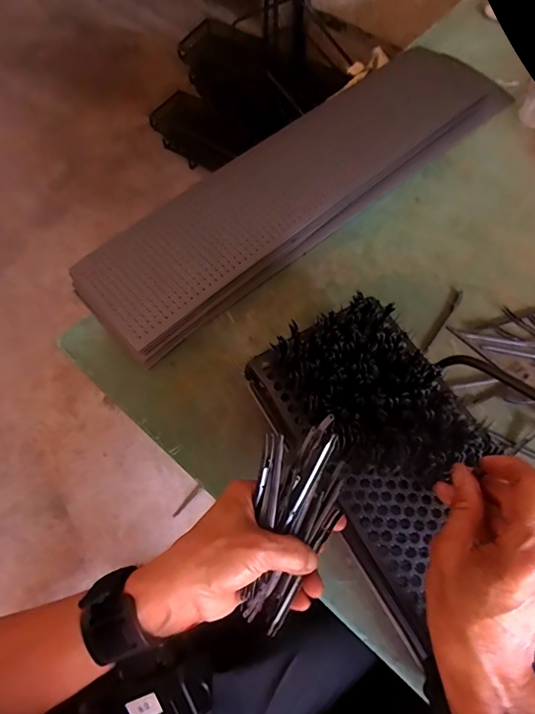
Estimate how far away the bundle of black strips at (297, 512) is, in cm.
30.4
